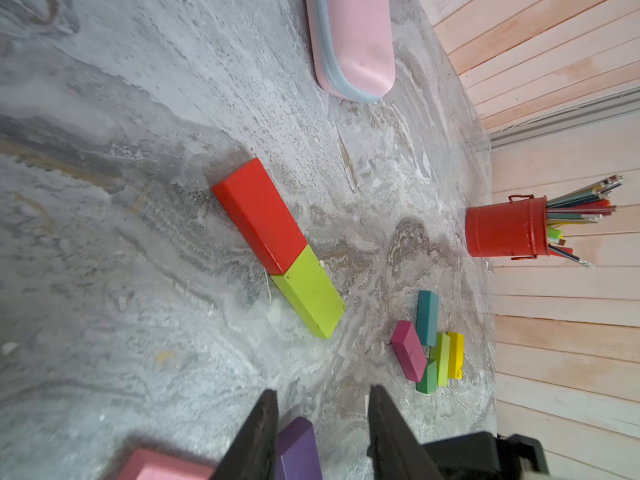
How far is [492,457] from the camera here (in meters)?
0.15

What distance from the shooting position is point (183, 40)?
143 millimetres

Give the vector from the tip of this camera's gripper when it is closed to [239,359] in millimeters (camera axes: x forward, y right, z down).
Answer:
(60, -48, 12)

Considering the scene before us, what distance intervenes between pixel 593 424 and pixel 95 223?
887 mm

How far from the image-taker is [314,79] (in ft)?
0.70

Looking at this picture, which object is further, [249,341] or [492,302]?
[492,302]

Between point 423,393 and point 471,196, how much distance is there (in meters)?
0.37

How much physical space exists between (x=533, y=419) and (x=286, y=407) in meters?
0.74

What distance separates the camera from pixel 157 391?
4.89 inches

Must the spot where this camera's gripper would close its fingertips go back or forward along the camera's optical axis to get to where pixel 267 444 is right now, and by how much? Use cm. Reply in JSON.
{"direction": "back", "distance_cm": 1.9}

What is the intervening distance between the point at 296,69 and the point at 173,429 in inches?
8.72

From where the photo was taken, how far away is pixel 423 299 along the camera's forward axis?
324 mm

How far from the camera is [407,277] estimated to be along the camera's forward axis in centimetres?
30.9

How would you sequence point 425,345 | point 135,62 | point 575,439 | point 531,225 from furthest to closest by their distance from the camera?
point 575,439 → point 531,225 → point 425,345 → point 135,62

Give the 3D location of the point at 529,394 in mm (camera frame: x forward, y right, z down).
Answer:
(627, 501, 346)

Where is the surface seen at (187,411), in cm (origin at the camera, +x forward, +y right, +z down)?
(13.3, -6.6, 8.0)

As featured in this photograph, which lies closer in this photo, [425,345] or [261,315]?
[261,315]

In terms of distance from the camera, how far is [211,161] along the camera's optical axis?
149 millimetres

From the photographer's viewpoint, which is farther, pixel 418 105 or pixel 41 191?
pixel 418 105

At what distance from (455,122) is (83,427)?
56.1cm

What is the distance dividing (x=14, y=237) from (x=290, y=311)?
13.2 centimetres

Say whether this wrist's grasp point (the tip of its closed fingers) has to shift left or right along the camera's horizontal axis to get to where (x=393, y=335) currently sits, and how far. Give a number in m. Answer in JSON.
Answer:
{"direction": "right", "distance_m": 0.076}

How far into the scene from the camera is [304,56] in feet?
0.68

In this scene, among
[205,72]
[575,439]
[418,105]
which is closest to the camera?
[205,72]

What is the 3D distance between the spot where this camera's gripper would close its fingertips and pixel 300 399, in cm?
10.5

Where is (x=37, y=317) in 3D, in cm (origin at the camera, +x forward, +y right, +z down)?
(9.9, -10.3, 2.7)

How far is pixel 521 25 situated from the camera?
0.44m
